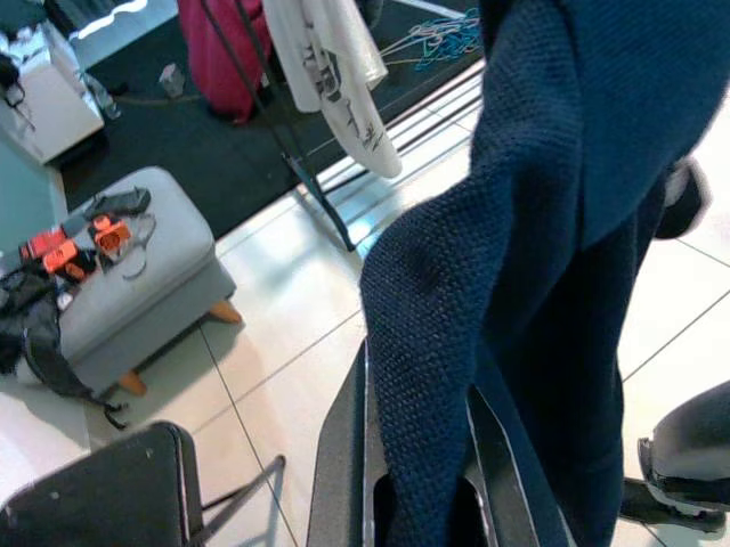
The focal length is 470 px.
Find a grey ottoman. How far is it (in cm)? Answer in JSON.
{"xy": [120, 319], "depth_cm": 104.0}
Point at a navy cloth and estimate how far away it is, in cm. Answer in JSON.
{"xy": [632, 113], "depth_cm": 8.3}
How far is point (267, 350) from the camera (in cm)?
125.8
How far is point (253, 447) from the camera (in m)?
1.089
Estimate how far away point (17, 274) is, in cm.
110.8
